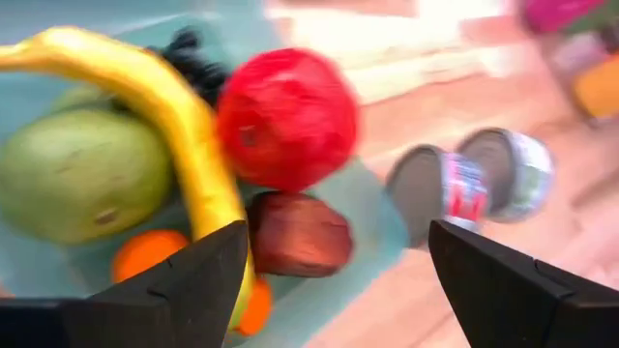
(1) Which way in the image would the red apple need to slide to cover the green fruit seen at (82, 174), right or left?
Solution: left
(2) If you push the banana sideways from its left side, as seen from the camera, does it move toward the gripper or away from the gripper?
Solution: toward the gripper
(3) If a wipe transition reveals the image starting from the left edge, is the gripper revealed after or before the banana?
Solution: after
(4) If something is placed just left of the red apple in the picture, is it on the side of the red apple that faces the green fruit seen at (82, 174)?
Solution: yes
